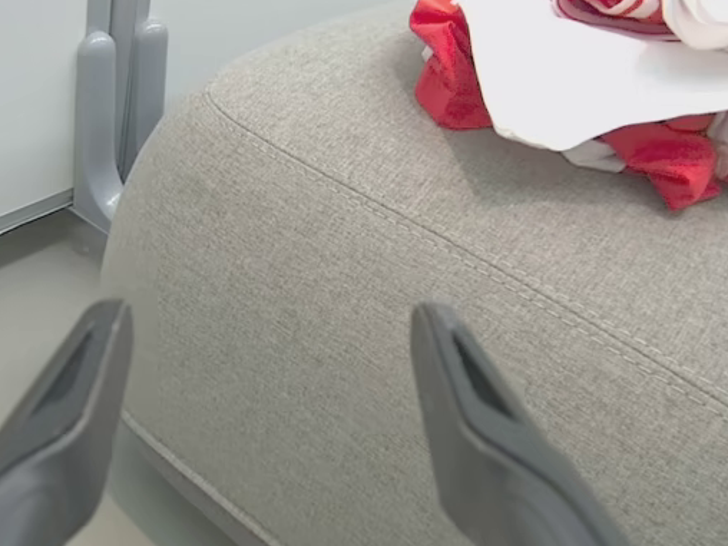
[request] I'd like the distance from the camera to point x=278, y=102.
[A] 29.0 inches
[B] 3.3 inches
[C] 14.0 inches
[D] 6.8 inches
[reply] C
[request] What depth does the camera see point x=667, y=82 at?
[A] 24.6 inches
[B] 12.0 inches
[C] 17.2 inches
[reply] B
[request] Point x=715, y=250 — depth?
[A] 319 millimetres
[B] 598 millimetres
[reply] A
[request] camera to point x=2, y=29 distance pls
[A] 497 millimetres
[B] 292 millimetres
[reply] A
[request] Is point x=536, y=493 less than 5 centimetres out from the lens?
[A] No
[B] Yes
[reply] A
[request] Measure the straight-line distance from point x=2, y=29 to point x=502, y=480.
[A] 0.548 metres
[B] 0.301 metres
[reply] A
